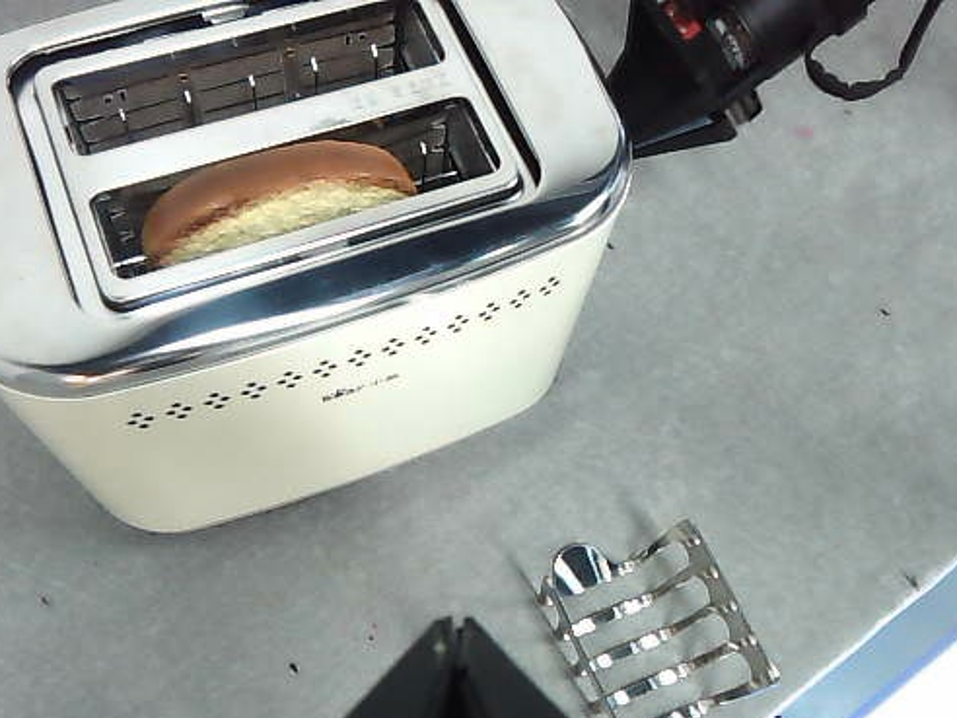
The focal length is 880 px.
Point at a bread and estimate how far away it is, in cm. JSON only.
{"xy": [279, 191], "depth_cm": 30.5}
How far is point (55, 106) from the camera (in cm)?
30.5
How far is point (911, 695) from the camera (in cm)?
45.2
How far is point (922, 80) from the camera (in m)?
0.593
